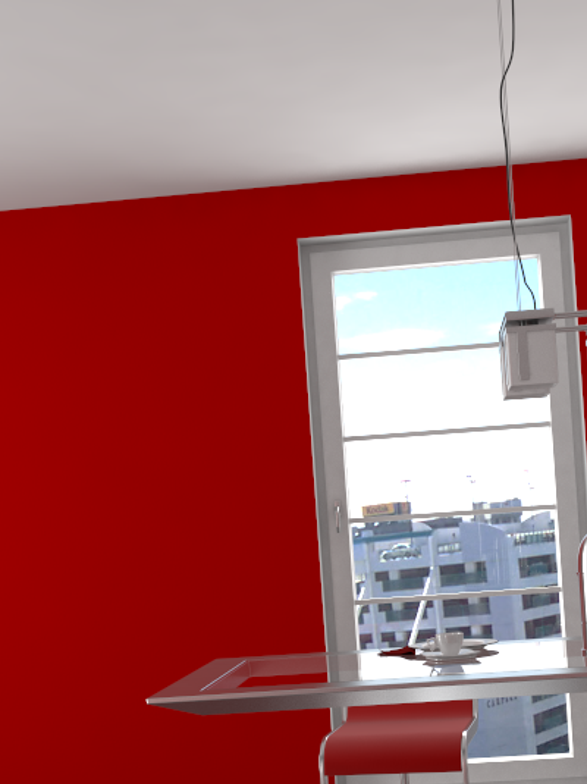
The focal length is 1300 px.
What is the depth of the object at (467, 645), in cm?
312.2
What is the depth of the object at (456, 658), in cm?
291.0
